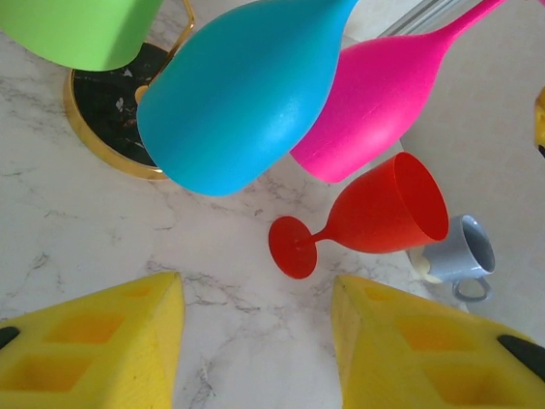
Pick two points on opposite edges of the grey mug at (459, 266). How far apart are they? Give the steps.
True size ≈ 9.8 cm
Edges: (440, 282), (489, 242)
Apparent size = √((489 − 440)² + (282 − 242)²) = 63 px
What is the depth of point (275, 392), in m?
0.351
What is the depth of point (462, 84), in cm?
71.8
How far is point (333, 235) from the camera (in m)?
0.381
